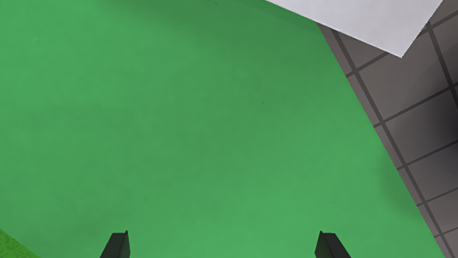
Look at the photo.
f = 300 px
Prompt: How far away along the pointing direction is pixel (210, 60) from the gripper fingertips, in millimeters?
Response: 98 mm

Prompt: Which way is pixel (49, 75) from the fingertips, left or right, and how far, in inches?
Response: left 4.3 in

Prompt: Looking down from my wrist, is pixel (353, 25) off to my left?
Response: no

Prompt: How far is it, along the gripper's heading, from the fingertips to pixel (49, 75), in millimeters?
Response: 101 mm

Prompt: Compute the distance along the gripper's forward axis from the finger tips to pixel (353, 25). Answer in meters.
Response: 0.064 m

